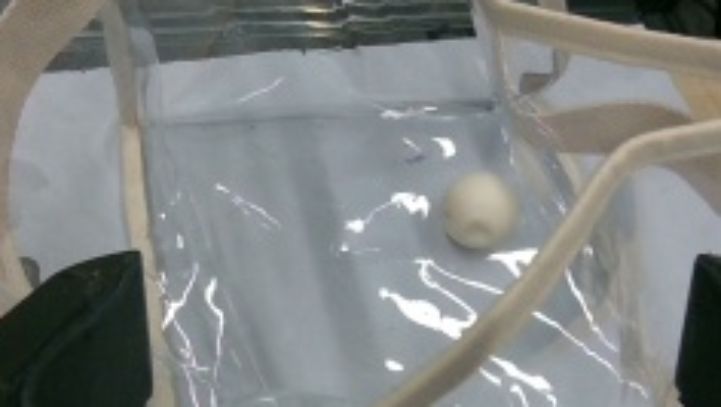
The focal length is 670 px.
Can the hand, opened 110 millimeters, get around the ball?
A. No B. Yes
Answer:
B. Yes
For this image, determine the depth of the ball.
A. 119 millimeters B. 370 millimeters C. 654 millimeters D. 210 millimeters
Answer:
B. 370 millimeters
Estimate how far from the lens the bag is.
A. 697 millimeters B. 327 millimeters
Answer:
B. 327 millimeters
